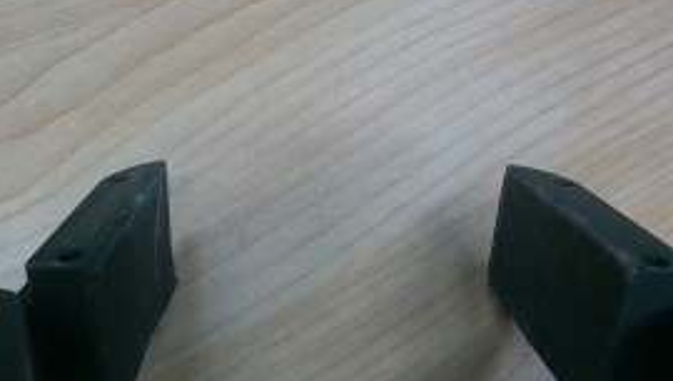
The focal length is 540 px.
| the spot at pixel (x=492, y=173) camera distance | 12.1 centimetres |
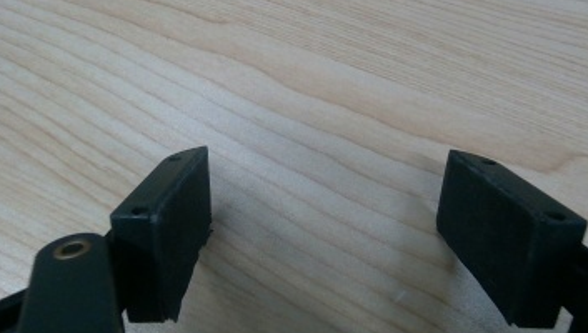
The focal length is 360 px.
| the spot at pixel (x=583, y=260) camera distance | 6.5 centimetres |
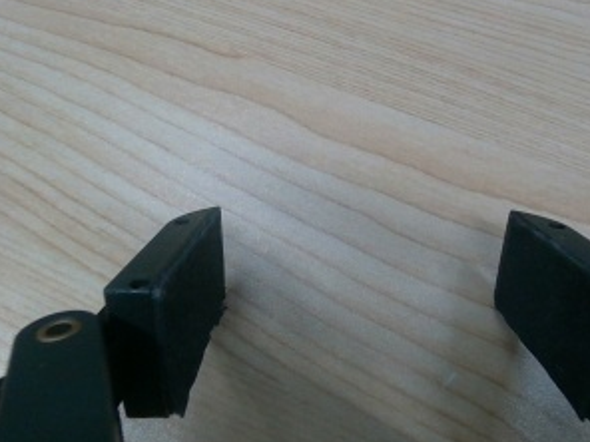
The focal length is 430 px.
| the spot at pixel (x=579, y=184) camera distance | 12.0 centimetres |
